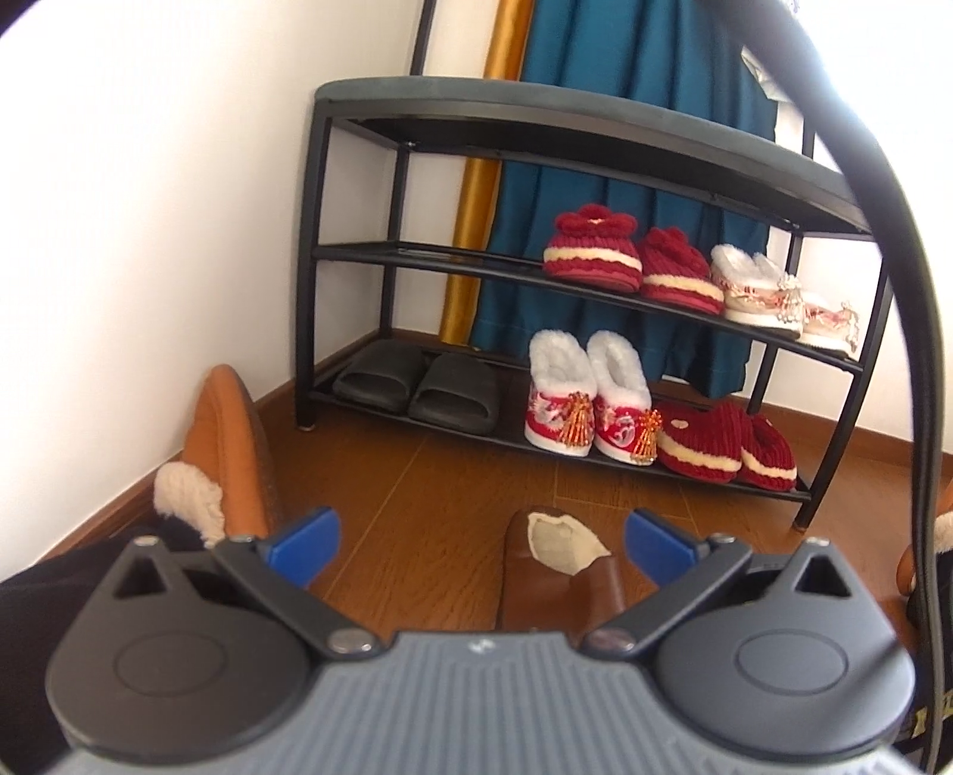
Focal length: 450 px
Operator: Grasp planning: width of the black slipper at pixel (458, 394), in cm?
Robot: ~10.8 centimetres
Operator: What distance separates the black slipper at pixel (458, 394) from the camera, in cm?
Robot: ~57.9 centimetres
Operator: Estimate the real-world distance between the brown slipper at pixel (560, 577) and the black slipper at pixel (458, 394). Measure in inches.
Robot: ~11.4 inches
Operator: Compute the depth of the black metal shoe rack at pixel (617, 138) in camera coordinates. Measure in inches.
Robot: ~16.2 inches
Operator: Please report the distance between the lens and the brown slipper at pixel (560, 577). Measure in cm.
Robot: ~36.3 centimetres
